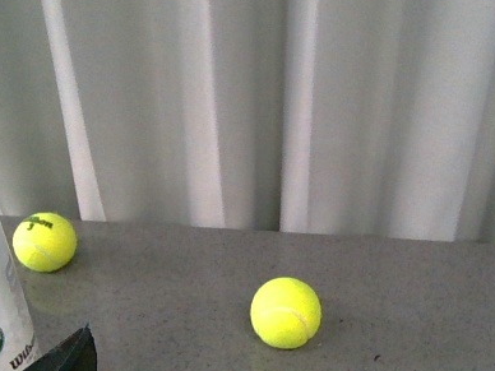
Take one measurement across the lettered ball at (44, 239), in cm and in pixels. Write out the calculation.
Actual size ≈ 6.8 cm
Edges: (44, 213), (44, 272)
Size in pixels = 272 - 213 = 59 px
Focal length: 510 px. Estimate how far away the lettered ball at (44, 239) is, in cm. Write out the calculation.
Distance from the camera = focal length · actual size / size in pixels = 510 · 6.8 / 59 = 58.8 cm
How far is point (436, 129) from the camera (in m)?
0.60
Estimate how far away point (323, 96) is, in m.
0.58
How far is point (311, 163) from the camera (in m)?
0.63
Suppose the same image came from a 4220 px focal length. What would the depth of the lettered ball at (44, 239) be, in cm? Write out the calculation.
Distance from the camera = focal length · actual size / size in pixels = 4220 · 6.8 / 59 = 486.4 cm
